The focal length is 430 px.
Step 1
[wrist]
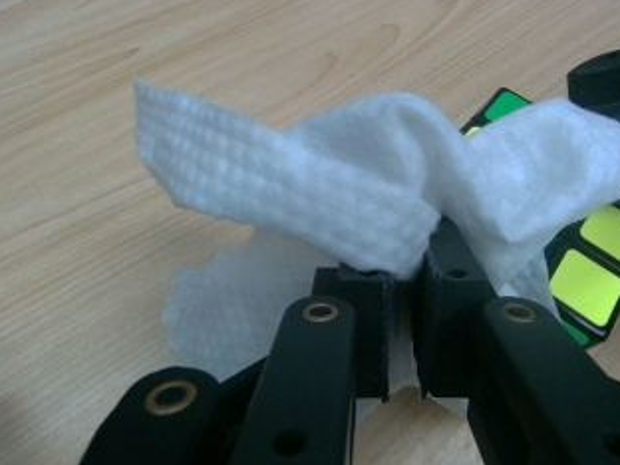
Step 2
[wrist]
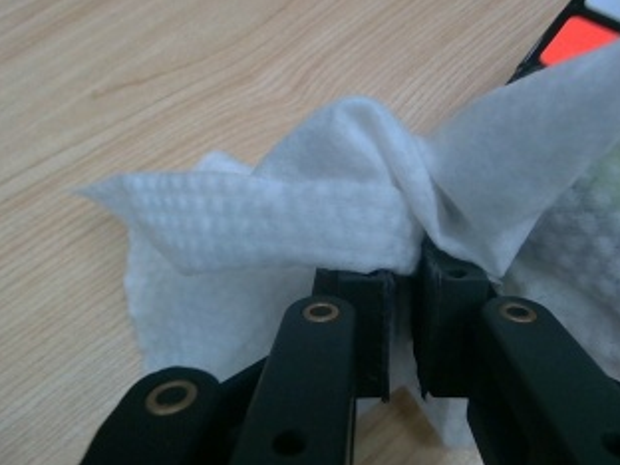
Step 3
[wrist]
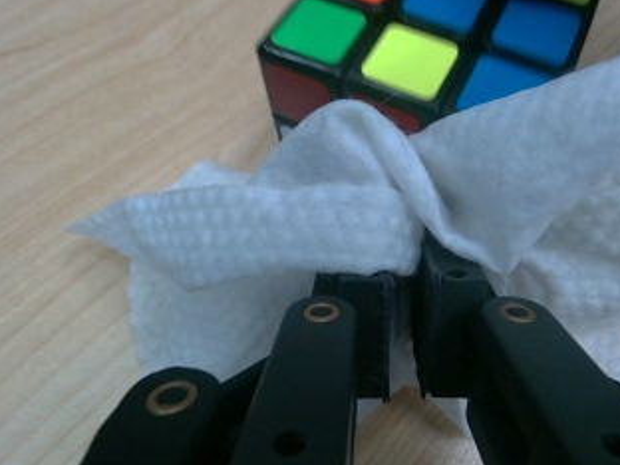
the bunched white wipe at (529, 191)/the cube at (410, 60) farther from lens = the cube
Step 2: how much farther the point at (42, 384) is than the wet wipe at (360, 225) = 52 millimeters
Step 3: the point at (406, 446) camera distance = 101 millimeters
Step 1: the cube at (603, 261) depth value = 101 millimeters
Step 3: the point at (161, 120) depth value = 150 millimeters
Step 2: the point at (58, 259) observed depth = 134 millimeters
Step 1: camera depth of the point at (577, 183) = 76 millimeters
